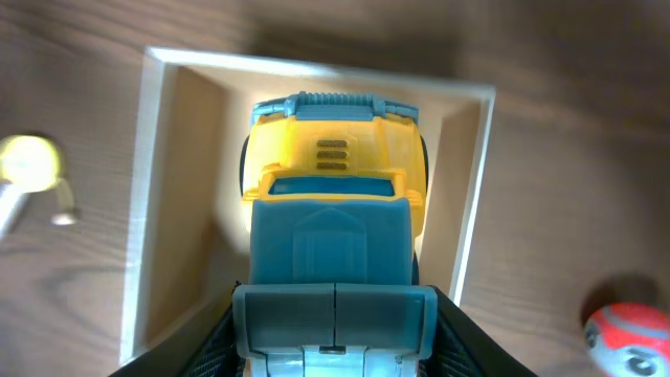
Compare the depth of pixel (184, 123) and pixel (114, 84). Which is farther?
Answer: Pixel (114, 84).
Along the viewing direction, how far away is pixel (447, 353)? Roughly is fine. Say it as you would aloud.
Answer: Three inches.
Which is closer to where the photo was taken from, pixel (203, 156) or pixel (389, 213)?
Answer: Pixel (389, 213).
